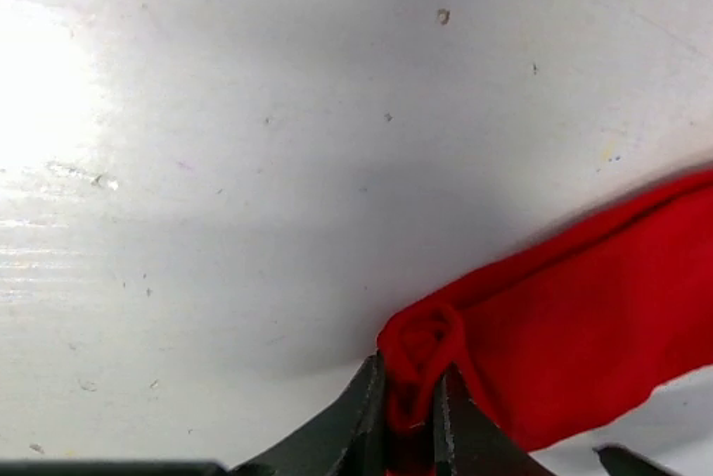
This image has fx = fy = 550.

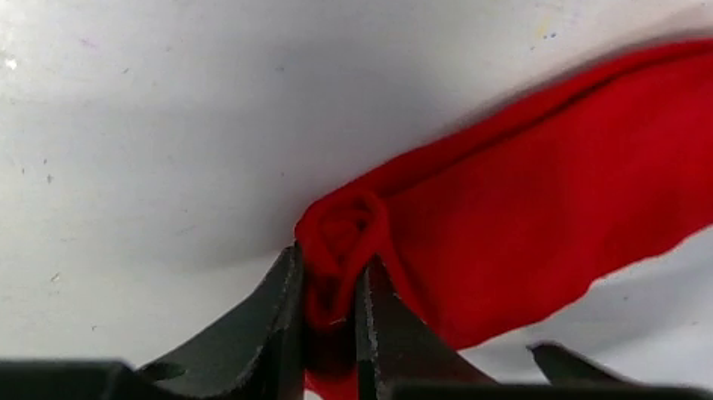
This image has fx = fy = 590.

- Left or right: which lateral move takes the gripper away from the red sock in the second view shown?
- left
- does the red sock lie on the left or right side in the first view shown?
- right
